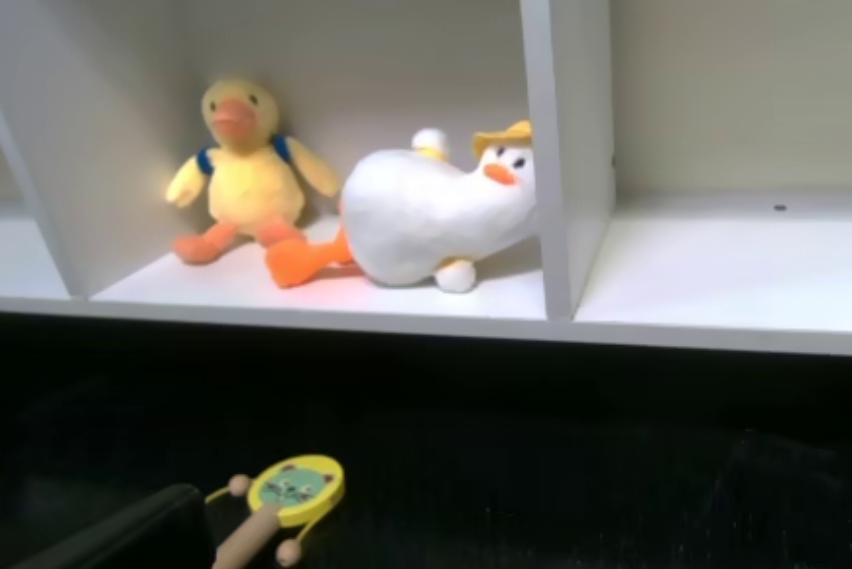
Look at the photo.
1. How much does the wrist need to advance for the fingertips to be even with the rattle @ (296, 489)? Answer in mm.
178 millimetres
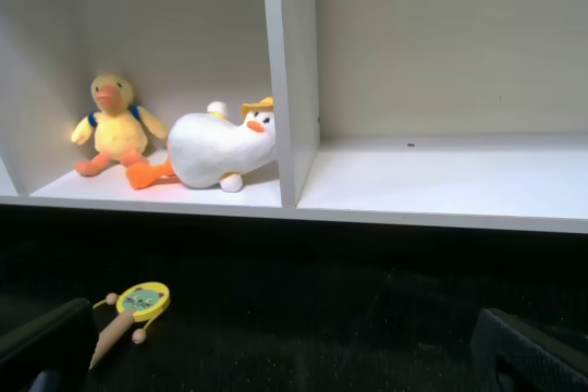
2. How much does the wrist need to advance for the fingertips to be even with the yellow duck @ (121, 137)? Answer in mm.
355 millimetres
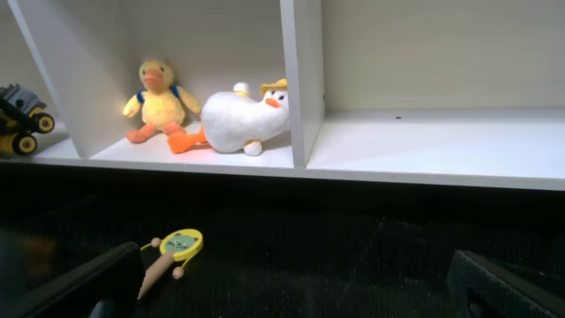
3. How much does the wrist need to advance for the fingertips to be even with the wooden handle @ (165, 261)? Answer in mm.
150 millimetres
